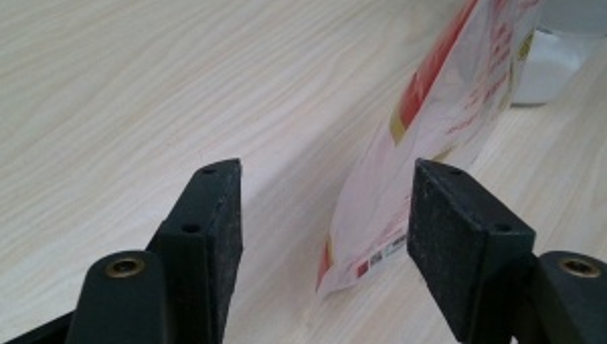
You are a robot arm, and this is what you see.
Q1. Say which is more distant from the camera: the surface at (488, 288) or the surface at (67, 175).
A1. The surface at (67, 175)

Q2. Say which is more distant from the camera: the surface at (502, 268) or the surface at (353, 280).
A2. The surface at (353, 280)

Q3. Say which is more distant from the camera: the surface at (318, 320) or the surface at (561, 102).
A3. The surface at (561, 102)

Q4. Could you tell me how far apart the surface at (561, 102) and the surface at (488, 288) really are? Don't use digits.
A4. Three hundred twenty-four millimetres

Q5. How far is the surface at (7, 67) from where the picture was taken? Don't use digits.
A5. Two hundred eighty-four millimetres

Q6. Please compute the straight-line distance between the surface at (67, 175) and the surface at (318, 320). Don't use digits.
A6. One hundred sixty millimetres

